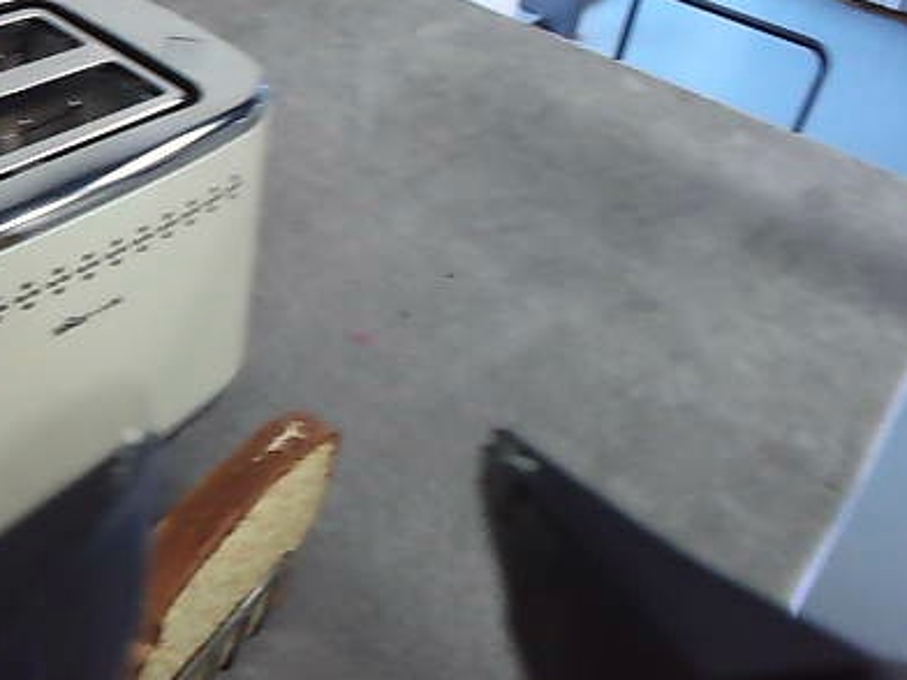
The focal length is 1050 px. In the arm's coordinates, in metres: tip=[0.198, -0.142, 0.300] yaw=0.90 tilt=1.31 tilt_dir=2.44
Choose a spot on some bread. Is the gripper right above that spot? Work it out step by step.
Bread: at (239, 540)
Where the gripper would land: below the image
Offset right in the image: about -0.012 m
Offset up in the image: about 0.121 m
Image right, in the arm's axes = (cos(yaw), sin(yaw)) = (cos(0.90), sin(0.90)) = (0.622, 0.783)
Image up, in the arm's axes = (-sin(yaw), cos(yaw)) = (-0.783, 0.622)
Move = offset right * image right + offset up * image up = -0.012 * (0.622, 0.783) + 0.121 * (-0.783, 0.622) = (-0.102, 0.066) m
New position = tip + move = (0.198, -0.142) + (-0.102, 0.066) = (0.096, -0.076) m
Distance to move = sqrt((-0.102)^2 + 0.066^2) = 0.121 m
Lined up (within 0.02 m)? 0.121 >= 0.02, so no
